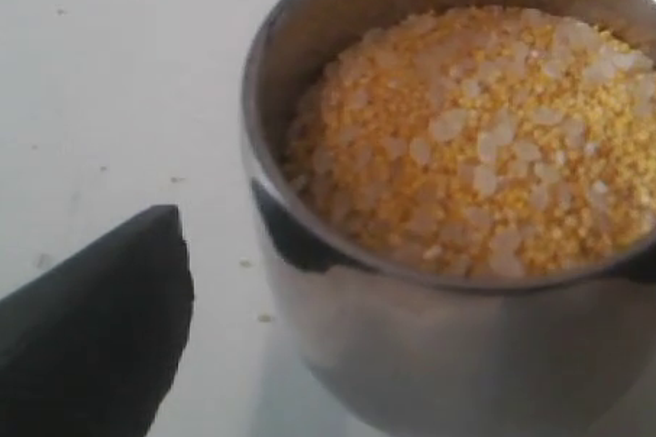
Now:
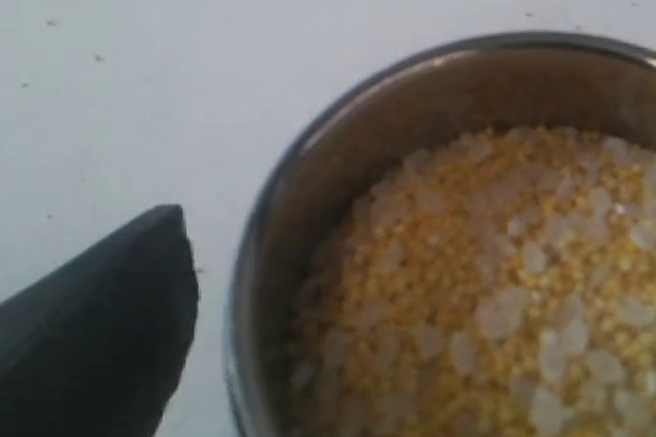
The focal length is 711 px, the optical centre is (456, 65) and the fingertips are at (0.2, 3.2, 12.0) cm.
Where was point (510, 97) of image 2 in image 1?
out of view
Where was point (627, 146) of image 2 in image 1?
[541, 14]
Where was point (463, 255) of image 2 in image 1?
[415, 92]
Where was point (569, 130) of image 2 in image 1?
[495, 7]
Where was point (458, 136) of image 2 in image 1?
[406, 17]
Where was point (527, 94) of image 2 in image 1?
out of view
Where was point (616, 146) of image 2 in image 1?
[532, 14]
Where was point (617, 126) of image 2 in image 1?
[533, 1]
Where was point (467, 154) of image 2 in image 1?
[414, 28]
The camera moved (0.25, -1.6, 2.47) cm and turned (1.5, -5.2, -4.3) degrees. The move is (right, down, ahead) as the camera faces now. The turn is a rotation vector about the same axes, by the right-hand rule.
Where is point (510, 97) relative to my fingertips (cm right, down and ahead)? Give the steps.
Match in image 1: out of view, so can't triangulate
Depth ≈ 10.0 cm
Right of the camera = (x - centre x) × depth / focal length = (510 - 456) × 10.0 / 711 = 0.8 cm
Down from the camera = (y - centre y) × depth / focal length = (97 - 65) × 10.0 / 711 = 0.5 cm
Offset = (right, down, depth) - fingertips = (0.8, 0.5, 10.0) - (0.2, 3.2, 12.0) = (0.6, -2.7, -2.0) cm
Is that point where the fingertips would close? no
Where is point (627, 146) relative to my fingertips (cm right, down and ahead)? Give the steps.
Match in image 1: (541, 14)
Lens distortion: small
Without the rotation = (541, 14) rotated by (-1.5, 5.2, 4.3) degrees = (610, 41)
Disparity in y = 41 - 146 = -105 px
Pixels from centre = 41 - 65 = -24 px
Depth = (focal length × move down - pixels from centre × move ahead) / disparity = (711 × (-1.6) - (-24) × 2.47) / (-105) = (-1137.6 - (-59.28)) / (-105) = -1078.32 / (-105) = 10.3 cm
Right of the camera = (x - centre x) × depth / focal length = (627 - 456) × 10.3 / 711 = 2.5 cm
Down from the camera = (y - centre y) × depth / focal length = (146 - 65) × 10.3 / 711 = 1.2 cm
Offset = (right, down, depth) - fingertips = (2.5, 1.2, 10.3) - (0.2, 3.2, 12.0) = (2.3, -2.0, -1.7) cm
Is that point where the fingertips would close? no
